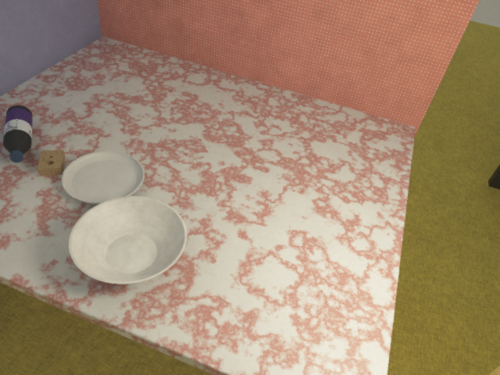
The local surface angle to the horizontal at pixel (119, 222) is 41°.
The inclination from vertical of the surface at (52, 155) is 89°.
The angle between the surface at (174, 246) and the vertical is 46°.
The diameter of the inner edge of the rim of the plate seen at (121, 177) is 19.7 cm.
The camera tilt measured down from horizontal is 42°.
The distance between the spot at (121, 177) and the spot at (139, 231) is 20.0 cm.
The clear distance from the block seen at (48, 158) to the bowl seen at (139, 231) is 21.2 cm.
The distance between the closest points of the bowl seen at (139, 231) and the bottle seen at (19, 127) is 29.4 cm.
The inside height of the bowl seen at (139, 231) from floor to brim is 5.9 cm.
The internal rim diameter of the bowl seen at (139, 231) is 23.5 cm.
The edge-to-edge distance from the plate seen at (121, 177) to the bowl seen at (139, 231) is 5.0 cm.
